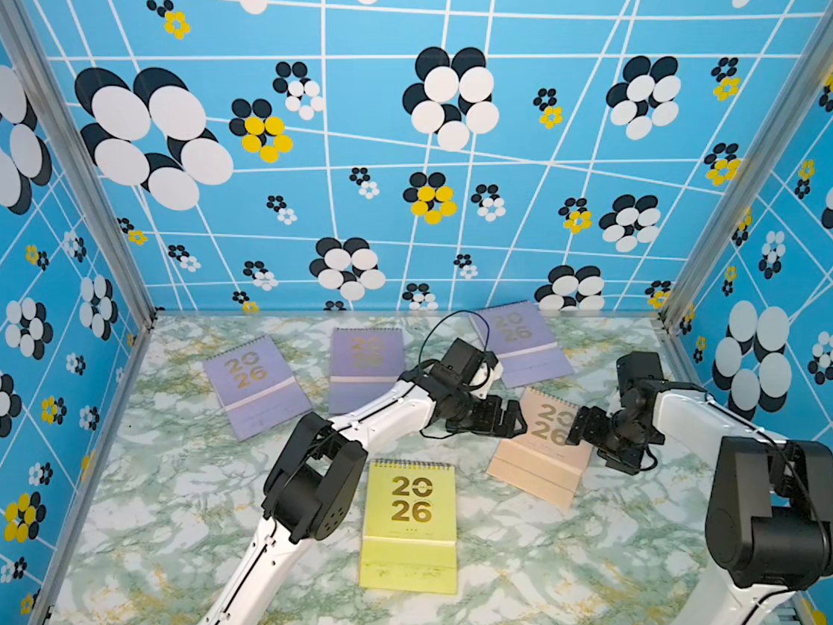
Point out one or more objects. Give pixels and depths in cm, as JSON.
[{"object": "green calendar", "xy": [409, 527], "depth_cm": 89.6}]
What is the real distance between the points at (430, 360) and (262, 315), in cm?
52.3
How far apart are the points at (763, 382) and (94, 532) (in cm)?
119.9
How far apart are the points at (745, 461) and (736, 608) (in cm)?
16.0
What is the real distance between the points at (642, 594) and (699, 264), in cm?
67.2
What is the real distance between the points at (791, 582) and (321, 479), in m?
0.483
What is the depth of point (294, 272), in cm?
119.4
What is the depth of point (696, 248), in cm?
112.4
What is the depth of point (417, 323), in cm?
121.8
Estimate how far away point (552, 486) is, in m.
0.963
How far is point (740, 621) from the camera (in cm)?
55.9
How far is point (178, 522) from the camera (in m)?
0.928
